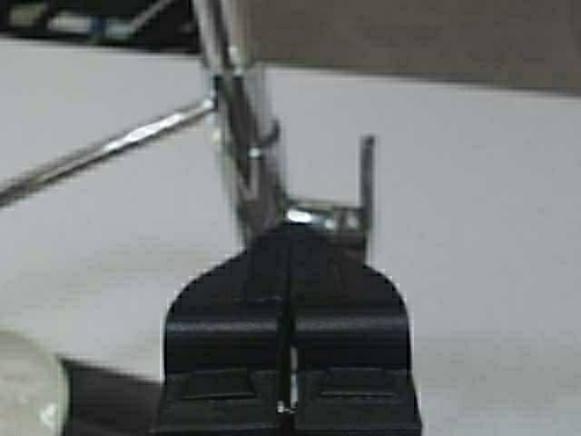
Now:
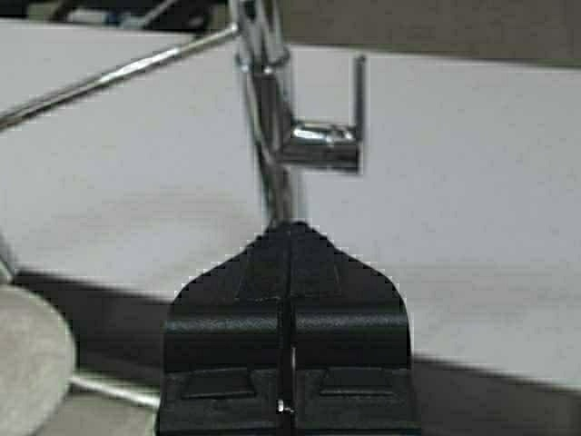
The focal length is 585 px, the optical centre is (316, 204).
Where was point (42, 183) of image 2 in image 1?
[7, 234]
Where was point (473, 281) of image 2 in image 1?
[493, 360]
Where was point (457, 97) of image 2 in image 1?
[470, 132]
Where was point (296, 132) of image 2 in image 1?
[291, 212]
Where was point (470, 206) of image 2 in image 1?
[487, 266]
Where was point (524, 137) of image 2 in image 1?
[545, 180]
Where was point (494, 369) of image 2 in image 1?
out of view
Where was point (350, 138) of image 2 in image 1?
[356, 224]
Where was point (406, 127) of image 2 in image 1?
[413, 168]
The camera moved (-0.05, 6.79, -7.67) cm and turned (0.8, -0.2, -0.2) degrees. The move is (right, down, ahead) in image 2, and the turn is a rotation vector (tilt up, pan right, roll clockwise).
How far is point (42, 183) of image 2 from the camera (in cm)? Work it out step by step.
Match in image 1: (7, 234)
Lens distortion: small
Corrected for the turn = (7, 234) rotated by (-0.8, 0.2, 0.2) degrees = (9, 241)
Disparity in y = 241 - 183 = 58 px
Pixels from centre = 241 - 204 = 37 px
Depth = (focal length * move down - pixels from centre * move ahead) / disparity = (585 * 6.79 - 37 * (-7.67)) / 58 = (3972.15 - (-283.79)) / 58 = 4255.94 / 58 = 73.4 cm
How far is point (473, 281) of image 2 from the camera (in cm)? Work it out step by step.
Match in image 1: (493, 360)
Lens distortion: small
Corrected for the turn = (493, 360) rotated by (-0.8, 0.2, 0.2) degrees = (495, 370)
Disparity in y = 370 - 281 = 89 px
Pixels from centre = 370 - 204 = 166 px
Depth = (focal length * move down - pixels from centre * move ahead) / disparity = (585 * 6.79 - 166 * (-7.67)) / 89 = (3972.15 - (-1273.22)) / 89 = 5245.37 / 89 = 58.9 cm
